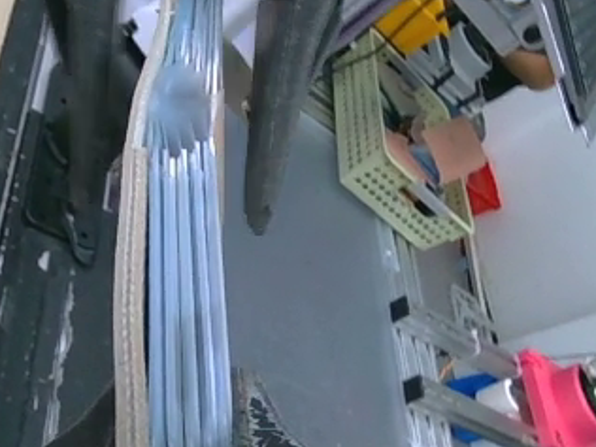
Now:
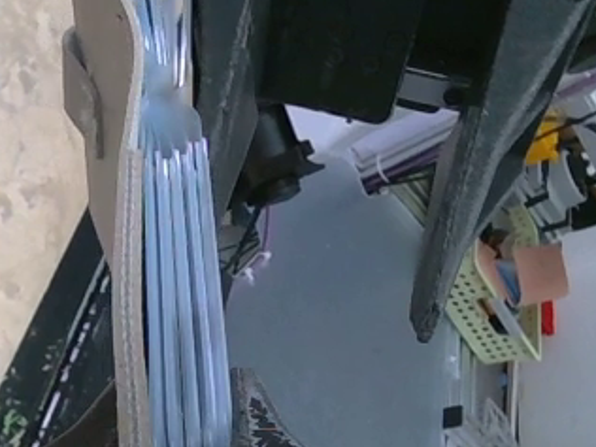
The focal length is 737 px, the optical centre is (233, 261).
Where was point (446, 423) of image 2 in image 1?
[394, 316]
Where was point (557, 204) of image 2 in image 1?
[464, 78]
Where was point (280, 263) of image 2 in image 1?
hidden
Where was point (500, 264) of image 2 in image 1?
[414, 149]
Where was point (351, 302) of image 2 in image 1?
[271, 222]
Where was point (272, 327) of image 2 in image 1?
hidden
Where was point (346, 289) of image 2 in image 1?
hidden
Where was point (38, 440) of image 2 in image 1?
out of view
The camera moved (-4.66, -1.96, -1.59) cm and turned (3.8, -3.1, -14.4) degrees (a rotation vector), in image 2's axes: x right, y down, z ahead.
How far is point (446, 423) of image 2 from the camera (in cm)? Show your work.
Same point in image 1: (394, 316)
Lens distortion: small
Corrected for the turn = (394, 316) rotated by (-3.8, 3.1, 14.4) degrees = (412, 410)
Disparity in x = 412 - 446 = -34 px
Pixels from centre = 412 - 233 = 179 px
Depth = (focal length · move right - pixels from centre · move ahead) / disparity = (737 · (-4.66) - 179 · (-1.59)) / (-34) = (-3434.42 - (-284.61)) / (-34) = -3149.81 / (-34) = 92.6 cm
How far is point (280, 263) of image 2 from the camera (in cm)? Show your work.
Same point in image 1: hidden, so can't triangulate
Depth ≈ 78.0 cm
